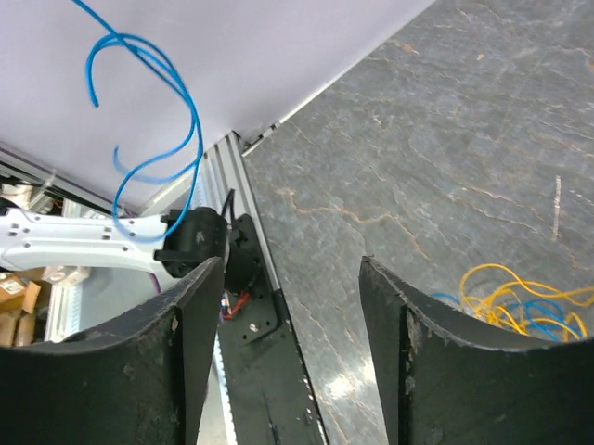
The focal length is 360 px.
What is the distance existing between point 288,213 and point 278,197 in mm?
39

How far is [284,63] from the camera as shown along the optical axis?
2.088 ft

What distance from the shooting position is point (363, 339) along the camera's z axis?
1.312 ft

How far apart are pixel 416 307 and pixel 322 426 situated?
35.3cm

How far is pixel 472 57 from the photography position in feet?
1.537

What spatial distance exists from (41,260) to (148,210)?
0.374 meters

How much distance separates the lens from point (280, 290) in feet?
1.605

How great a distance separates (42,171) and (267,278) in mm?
468

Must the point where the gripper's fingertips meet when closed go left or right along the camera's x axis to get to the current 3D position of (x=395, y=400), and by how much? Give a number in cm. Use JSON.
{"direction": "right", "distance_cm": 2.9}

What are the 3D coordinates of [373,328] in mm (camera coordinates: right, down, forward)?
(26, 35, 119)

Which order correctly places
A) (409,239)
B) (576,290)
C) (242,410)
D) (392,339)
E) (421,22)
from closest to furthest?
(392,339) < (576,290) < (409,239) < (242,410) < (421,22)

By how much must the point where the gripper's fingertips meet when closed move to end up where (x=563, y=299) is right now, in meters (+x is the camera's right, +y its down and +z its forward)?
(0.237, 0.049, 0.164)

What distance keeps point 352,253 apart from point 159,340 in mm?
389

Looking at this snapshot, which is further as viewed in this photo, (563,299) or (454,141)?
(454,141)

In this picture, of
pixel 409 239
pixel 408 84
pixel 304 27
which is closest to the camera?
pixel 409 239

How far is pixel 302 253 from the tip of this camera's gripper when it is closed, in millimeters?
346

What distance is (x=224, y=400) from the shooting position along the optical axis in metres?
0.465

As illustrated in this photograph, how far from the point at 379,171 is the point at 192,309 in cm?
41.3

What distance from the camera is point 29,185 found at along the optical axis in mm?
640

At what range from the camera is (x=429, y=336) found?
73mm

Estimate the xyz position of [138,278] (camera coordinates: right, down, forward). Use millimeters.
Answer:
(-296, 105, 684)

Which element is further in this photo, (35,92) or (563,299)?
(35,92)

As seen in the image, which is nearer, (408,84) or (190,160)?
(408,84)

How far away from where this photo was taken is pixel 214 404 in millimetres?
473

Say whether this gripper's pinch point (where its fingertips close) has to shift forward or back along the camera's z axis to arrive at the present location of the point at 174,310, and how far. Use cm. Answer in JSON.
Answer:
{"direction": "back", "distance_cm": 5.7}

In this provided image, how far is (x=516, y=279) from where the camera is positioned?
339 millimetres

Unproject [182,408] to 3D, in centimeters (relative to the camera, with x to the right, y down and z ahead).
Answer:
(-2.8, 4.7, 9.0)
